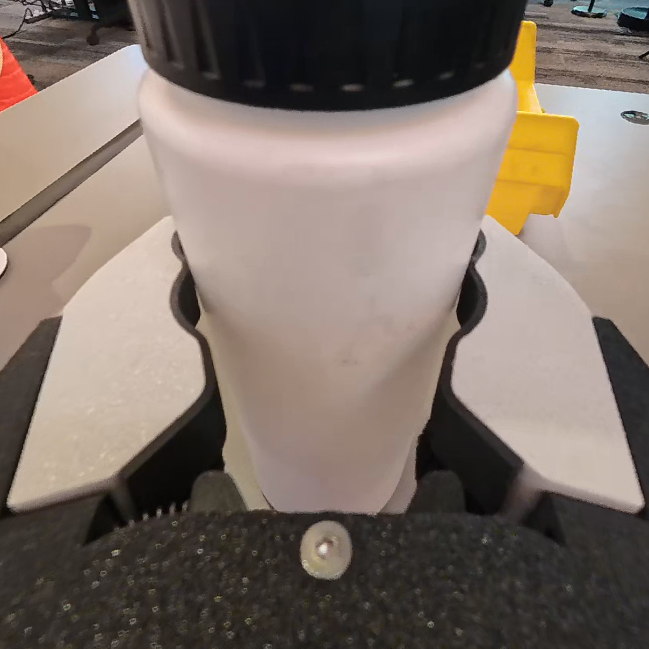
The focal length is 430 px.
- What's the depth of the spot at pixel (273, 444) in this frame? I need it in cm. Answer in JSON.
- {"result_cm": 13.6}
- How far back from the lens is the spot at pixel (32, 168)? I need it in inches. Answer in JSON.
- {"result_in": 15.0}
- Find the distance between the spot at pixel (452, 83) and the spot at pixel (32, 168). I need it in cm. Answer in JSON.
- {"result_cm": 44.6}
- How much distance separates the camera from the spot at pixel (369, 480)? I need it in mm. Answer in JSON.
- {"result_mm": 155}
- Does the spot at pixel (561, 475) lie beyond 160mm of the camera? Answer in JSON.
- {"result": false}
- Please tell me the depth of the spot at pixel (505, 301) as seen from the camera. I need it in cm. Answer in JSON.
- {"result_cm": 9.0}
